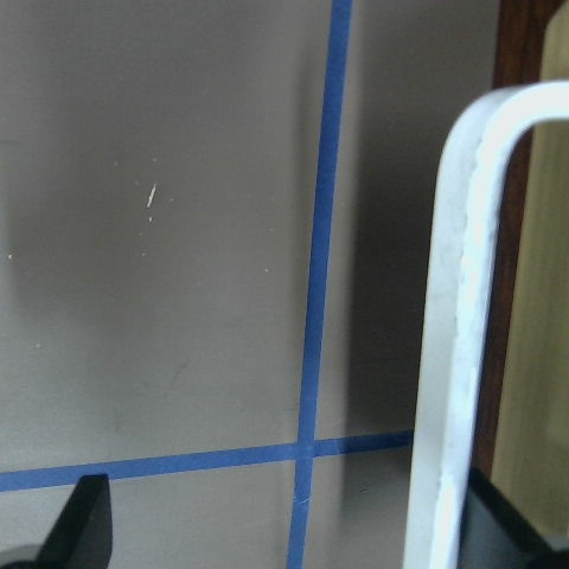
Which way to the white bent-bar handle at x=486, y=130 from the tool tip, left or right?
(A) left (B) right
B
